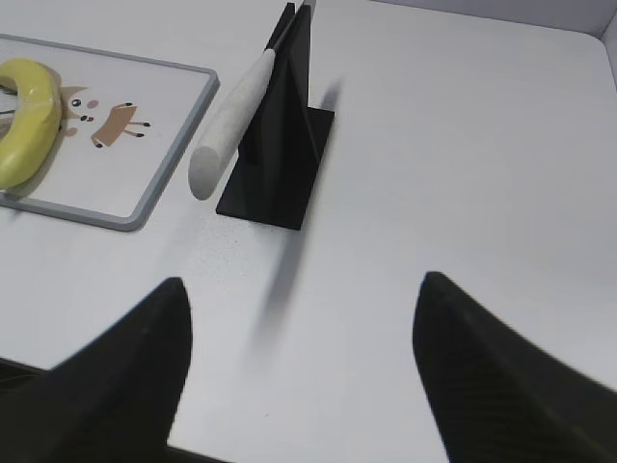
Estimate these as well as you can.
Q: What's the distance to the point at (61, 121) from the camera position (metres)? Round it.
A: 0.47 m
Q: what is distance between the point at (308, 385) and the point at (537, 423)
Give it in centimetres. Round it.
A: 29 cm
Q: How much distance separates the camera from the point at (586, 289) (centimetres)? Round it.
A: 39 cm
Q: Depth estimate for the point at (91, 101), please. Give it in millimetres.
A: 491 mm
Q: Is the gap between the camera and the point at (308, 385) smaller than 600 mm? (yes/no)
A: yes
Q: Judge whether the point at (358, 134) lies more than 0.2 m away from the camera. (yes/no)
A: yes
